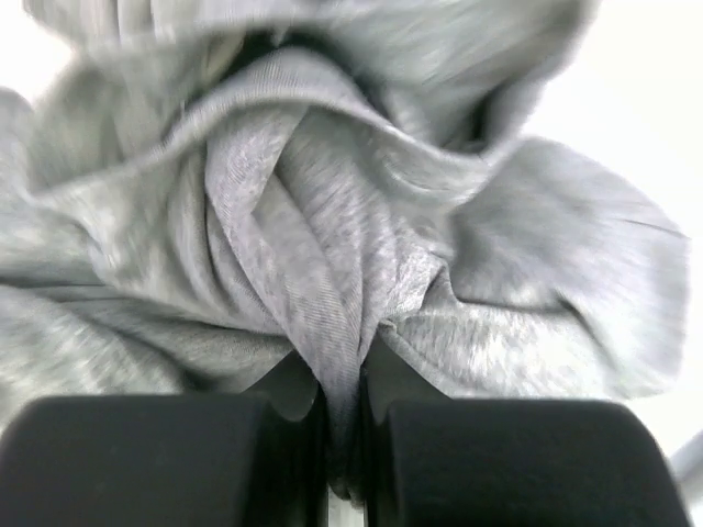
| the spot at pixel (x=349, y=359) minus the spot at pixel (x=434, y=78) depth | -42 millimetres |
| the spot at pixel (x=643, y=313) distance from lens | 169 millimetres |
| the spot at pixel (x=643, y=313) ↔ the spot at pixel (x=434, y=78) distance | 123 millimetres |
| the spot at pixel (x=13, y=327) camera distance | 141 millimetres |
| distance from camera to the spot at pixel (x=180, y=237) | 126 millimetres |
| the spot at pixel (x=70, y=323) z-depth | 142 millimetres |
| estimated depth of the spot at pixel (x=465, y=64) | 137 millimetres |
